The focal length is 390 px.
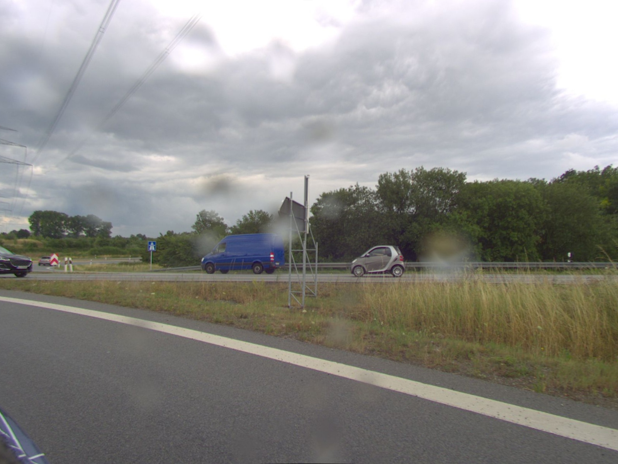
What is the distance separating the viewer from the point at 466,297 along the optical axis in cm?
797

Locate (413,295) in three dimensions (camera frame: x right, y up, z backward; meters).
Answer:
(2.76, -1.63, -10.11)

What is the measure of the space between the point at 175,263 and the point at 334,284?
5162 cm

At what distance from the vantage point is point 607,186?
68.5 m

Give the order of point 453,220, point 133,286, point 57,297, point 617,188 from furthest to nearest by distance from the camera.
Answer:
point 617,188 → point 453,220 → point 133,286 → point 57,297

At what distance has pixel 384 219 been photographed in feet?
115

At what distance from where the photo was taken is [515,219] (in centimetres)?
3412

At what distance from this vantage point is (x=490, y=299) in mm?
7898

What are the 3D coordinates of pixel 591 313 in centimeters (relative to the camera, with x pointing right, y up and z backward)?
(480, -133, -652)

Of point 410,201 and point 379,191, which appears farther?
point 379,191

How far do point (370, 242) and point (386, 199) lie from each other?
188 inches

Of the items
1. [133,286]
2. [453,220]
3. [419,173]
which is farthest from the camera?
[419,173]

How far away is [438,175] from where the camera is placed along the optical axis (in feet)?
121

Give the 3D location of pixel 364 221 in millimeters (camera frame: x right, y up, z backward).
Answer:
(5551, 1031, -38219)

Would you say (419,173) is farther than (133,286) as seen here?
Yes

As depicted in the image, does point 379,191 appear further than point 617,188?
No

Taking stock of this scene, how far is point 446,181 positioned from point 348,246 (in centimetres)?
1100

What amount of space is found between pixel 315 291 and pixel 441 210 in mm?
26904

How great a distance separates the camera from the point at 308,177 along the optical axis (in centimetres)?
1166

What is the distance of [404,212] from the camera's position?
39.2 m

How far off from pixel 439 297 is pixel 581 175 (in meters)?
81.2

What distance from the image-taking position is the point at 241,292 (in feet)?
37.4

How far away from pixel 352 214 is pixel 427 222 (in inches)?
274
